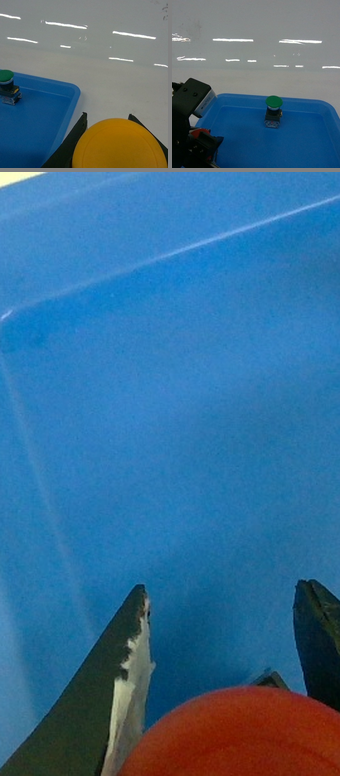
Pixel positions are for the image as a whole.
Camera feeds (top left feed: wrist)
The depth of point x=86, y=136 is 6.7cm.
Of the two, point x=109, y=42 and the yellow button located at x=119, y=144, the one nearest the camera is the yellow button located at x=119, y=144.
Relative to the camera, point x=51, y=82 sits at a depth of 37.0cm.
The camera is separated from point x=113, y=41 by 54.9cm.
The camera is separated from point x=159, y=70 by 53.4cm.
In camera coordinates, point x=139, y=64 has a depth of 55.8cm.
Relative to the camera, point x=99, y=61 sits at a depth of 55.4cm.
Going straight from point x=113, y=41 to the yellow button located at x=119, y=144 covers 53.5cm.
